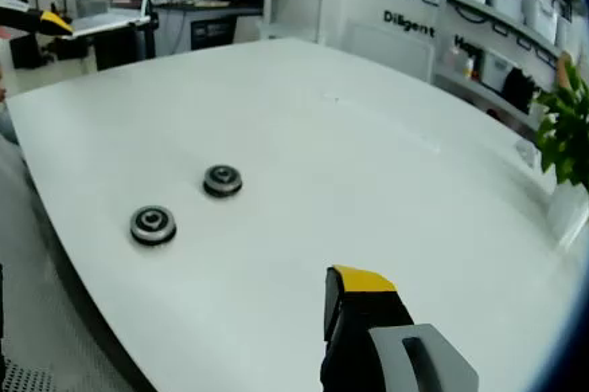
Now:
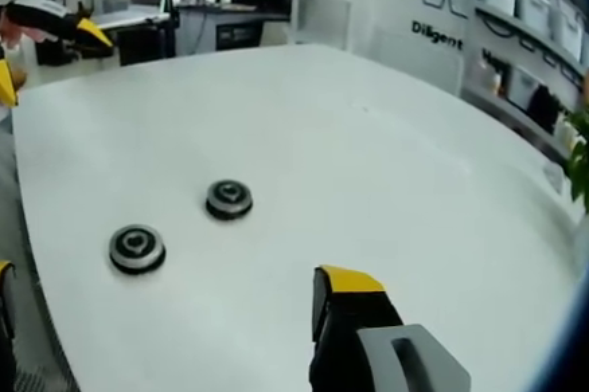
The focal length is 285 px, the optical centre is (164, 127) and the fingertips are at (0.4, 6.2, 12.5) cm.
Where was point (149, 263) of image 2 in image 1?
[164, 236]
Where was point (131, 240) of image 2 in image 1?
[148, 218]
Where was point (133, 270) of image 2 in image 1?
[151, 242]
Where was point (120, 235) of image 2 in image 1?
[139, 214]
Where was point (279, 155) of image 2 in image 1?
[261, 142]
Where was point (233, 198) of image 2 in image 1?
[226, 179]
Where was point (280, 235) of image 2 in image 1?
[269, 209]
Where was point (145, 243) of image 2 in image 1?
[160, 220]
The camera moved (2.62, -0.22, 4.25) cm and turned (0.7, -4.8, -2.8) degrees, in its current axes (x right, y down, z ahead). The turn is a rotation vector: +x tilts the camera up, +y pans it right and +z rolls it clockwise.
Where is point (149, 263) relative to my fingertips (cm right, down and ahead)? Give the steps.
In image 1: (164, 236)
Lens distortion: small
With the camera's turn undone = (164, 236) rotated by (-0.7, 4.8, 2.8) degrees = (183, 241)
Parallax in x = 183 - 149 = 34 px
Pixels from centre = 183 - 164 = 19 px
Depth = (focal length * move right - pixels from centre * move ahead) / parallax = (285 * 2.62 - 19 * 4.25) / 34 = (746.7 - 80.75) / 34 = 665.95 / 34 = 19.6 cm
Right of the camera ~ -1.1 cm
Down from the camera ~ 10.1 cm
From the fingertips = (right, down, depth) - fingertips = (-1.1, 10.1, 19.6) - (0.4, 6.2, 12.5) = (-1.5, 3.9, 7.1) cm
Would closing now pinch that exact spot? no
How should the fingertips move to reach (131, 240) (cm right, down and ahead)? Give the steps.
In image 1: (148, 218)
Lens distortion: small
With the camera's turn undone = (148, 218) rotated by (-0.7, 4.8, 2.8) degrees = (167, 221)
Parallax in x = 167 - 131 = 36 px
Pixels from centre = 167 - 164 = 3 px
Depth = (focal length * move right - pixels from centre * move ahead) / parallax = (285 * 2.62 - 3 * 4.25) / 36 = (746.7 - 12.75) / 36 = 733.95 / 36 = 20.4 cm
Right of the camera ~ -2.5 cm
Down from the camera ~ 8.6 cm
From the fingertips = (right, down, depth) - fingertips = (-2.5, 8.6, 20.4) - (0.4, 6.2, 12.5) = (-2.9, 2.4, 7.9) cm
Would closing now pinch that exact spot? no
